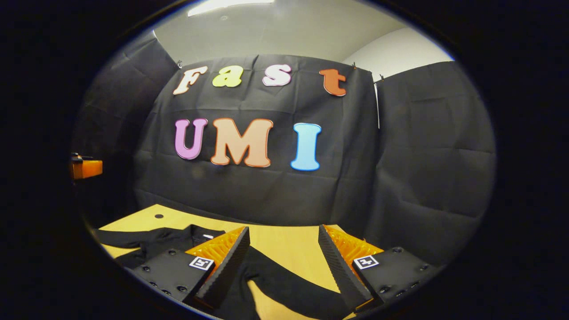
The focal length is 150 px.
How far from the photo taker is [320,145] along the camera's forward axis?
82.1 cm

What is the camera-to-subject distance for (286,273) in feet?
1.164

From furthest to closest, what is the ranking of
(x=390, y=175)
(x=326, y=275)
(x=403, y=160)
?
(x=390, y=175)
(x=403, y=160)
(x=326, y=275)

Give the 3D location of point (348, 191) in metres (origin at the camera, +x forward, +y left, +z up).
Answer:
(0.833, -0.416, -0.124)

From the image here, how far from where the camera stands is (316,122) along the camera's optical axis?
0.820 metres

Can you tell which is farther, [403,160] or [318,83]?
[318,83]

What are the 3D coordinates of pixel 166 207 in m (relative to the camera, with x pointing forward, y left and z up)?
(0.685, 0.727, -0.243)

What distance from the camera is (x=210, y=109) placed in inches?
31.40

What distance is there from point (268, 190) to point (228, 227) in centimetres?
32.7

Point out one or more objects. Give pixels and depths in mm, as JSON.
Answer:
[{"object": "collar", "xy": [207, 236], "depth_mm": 498}]

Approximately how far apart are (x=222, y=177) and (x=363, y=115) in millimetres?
1043

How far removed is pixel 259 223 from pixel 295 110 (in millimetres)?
808

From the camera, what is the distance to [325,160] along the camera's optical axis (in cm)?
82.2

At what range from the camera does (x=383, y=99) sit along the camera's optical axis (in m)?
0.819

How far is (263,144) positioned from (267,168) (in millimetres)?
158

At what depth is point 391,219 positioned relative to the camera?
0.676 m

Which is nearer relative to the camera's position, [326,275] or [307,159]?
[326,275]

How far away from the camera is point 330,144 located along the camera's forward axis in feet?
2.698
